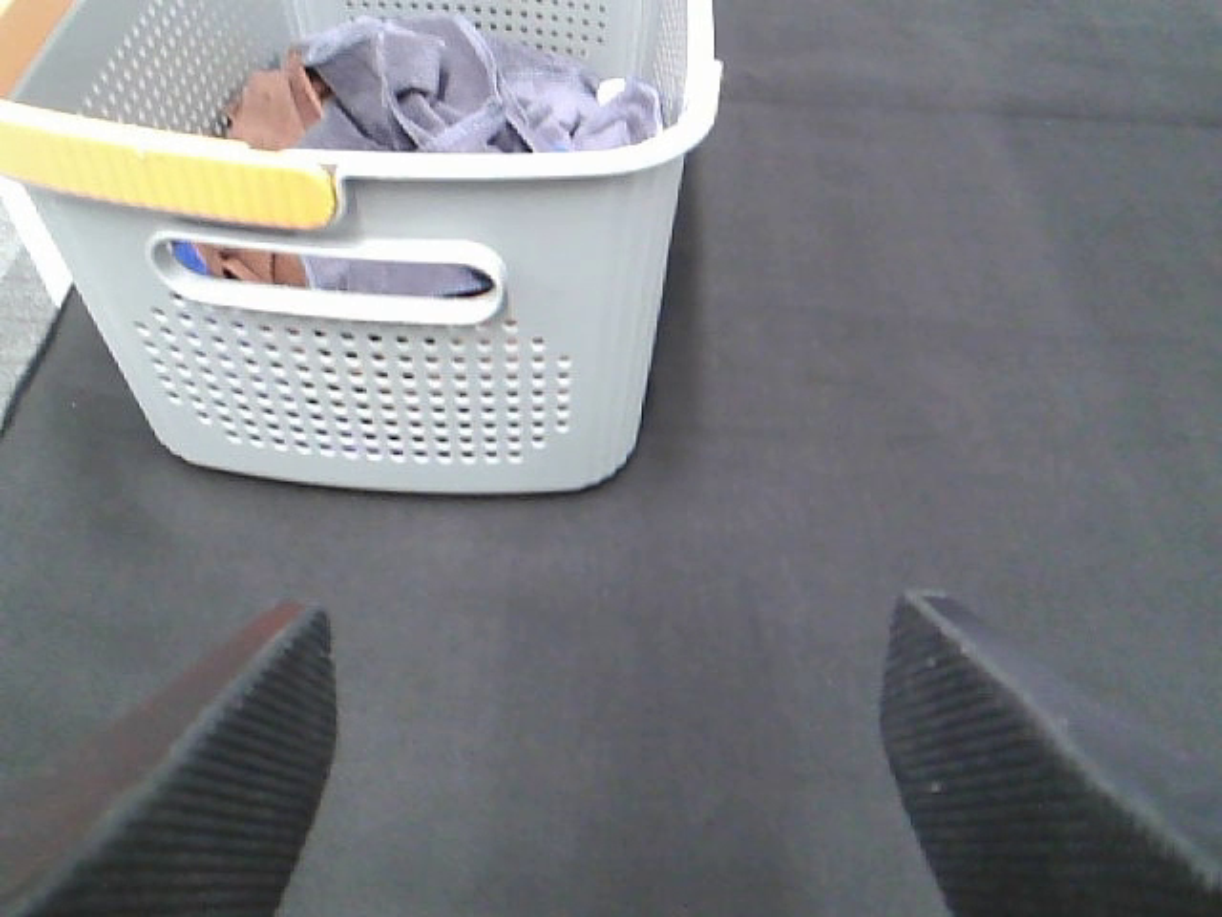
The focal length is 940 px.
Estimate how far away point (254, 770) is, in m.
0.095
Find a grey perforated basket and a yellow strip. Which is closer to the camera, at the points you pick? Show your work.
Grey perforated basket: at (506, 390), depth ≈ 37.7 cm
Yellow strip: at (121, 163), depth ≈ 28.9 cm
Depths: 28.9 < 37.7
Answer: yellow strip
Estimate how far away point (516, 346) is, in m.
0.357
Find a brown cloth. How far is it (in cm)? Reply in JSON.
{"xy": [281, 100], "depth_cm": 51.3}
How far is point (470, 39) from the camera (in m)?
0.553
